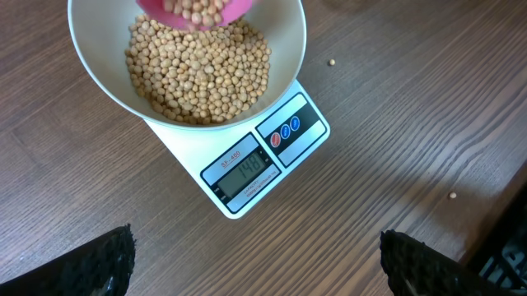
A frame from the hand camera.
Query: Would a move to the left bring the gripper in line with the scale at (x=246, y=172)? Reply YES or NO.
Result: YES
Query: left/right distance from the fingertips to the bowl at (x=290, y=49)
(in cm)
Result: right: 2.2 centimeters
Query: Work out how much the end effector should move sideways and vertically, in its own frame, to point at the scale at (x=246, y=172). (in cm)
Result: left: 1.8 centimeters, then down: 7.0 centimeters
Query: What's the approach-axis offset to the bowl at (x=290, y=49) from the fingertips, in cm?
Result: 17.0 centimeters
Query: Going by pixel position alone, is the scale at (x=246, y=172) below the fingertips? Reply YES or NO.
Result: NO
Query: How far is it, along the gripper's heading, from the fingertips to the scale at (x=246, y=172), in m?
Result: 0.165 meters
